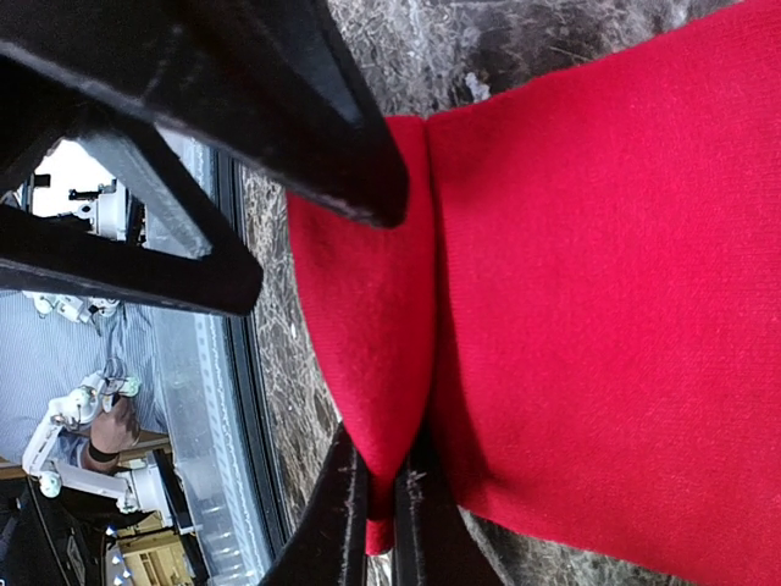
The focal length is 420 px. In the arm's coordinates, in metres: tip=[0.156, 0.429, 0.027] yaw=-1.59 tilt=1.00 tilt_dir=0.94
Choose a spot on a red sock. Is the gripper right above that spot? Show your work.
Red sock: pixel (605, 397)
Where the gripper would land: (416, 431)
Error right in the image: about 0.041 m
Error up in the image: about 0.019 m
Image right, in the arm's axes = (cos(yaw), sin(yaw)) = (cos(-1.59), sin(-1.59)) = (-0.019, -1.000)
Image up, in the arm's axes = (-sin(yaw), cos(yaw)) = (1.000, -0.019)
Move = error right * image right + error up * image up = 0.041 * (-0.019, -1.000) + 0.019 * (1.000, -0.019) = (0.018, -0.041) m
New position = tip + move = (0.156, 0.429) + (0.018, -0.041) = (0.174, 0.388) m
Length of the move = sqrt(0.018^2 + (-0.041)^2) = 0.045 m
Lined up (within 0.02 m)? 0.045 >= 0.02, so no
